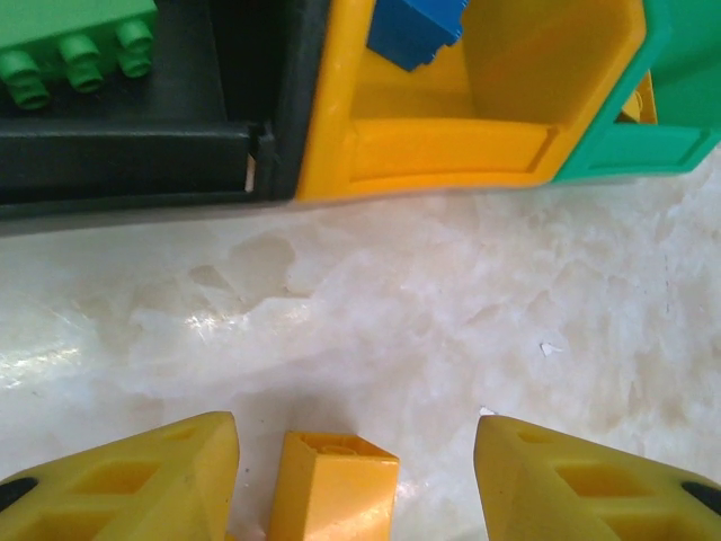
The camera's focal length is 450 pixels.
Q: Determine whether the orange bin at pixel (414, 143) or the green lego at pixel (73, 40) is closer to the gripper's fingertip.
A: the orange bin
Q: Please give the horizontal and the vertical move that line up the jaws with the blue lego at pixel (409, 28). Round it.
A: right by 0.02 metres; up by 0.08 metres
Q: tcp to the blue lego at pixel (409, 28) along the approach axis, how far
Round it.
A: 0.13 metres
